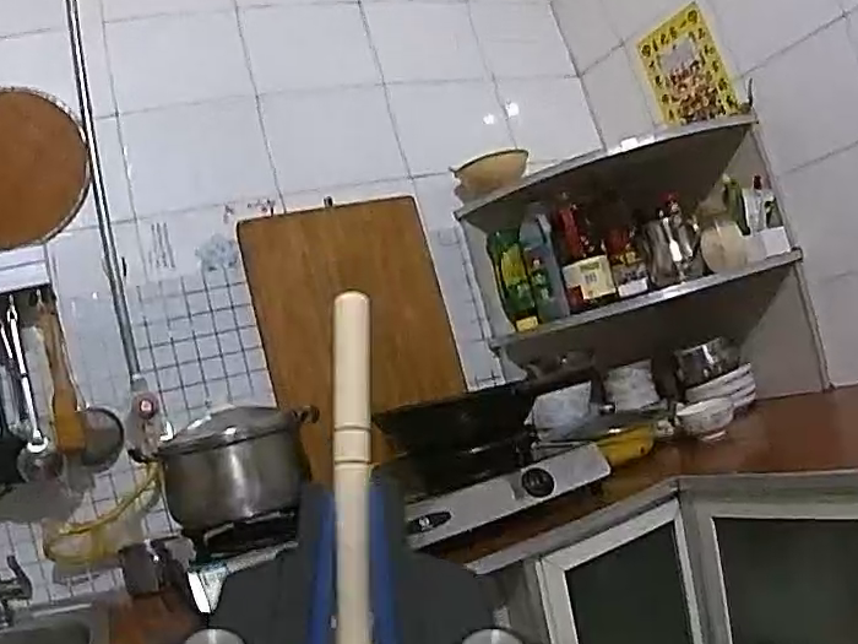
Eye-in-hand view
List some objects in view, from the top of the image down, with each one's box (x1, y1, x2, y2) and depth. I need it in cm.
yellow poster: [636, 2, 739, 126], 166.8 cm
glass sauce bottle: [554, 201, 617, 313], 159.2 cm
metal ladle: [4, 294, 64, 481], 127.6 cm
black wok: [373, 368, 593, 455], 128.6 cm
white bowl: [532, 381, 592, 434], 156.3 cm
white bowl: [677, 399, 734, 439], 141.6 cm
silver cooking pot: [153, 406, 316, 534], 113.3 cm
silver gas stove: [406, 444, 610, 548], 110.5 cm

